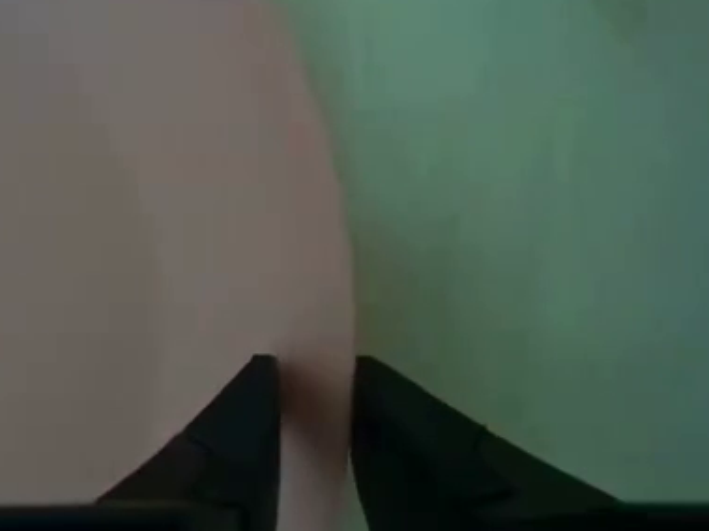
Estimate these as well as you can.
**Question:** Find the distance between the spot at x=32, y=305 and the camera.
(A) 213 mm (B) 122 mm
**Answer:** B

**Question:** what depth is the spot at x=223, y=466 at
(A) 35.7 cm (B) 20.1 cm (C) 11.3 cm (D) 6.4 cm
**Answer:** D

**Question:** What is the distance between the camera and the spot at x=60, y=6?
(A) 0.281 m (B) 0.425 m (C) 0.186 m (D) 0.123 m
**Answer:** D

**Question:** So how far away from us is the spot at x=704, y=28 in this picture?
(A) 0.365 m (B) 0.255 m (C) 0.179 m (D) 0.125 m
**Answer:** D

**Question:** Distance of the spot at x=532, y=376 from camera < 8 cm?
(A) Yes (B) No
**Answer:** B

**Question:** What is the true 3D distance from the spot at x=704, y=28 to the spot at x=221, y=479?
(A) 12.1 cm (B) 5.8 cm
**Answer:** A

